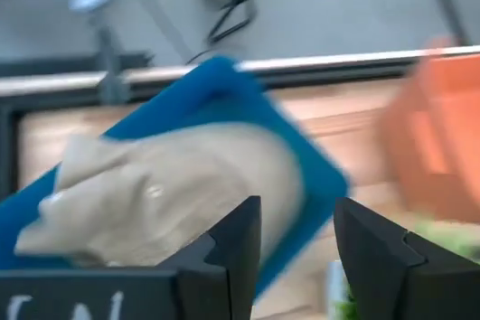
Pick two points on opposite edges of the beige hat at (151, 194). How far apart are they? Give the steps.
True size: about 21.7 cm
Edges: (43, 198), (302, 190)
Size in the image = sqrt((302 - 43)^2 + (198 - 190)^2) = 259 px
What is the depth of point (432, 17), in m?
1.651
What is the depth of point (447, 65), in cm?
33.5
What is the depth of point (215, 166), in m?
0.222
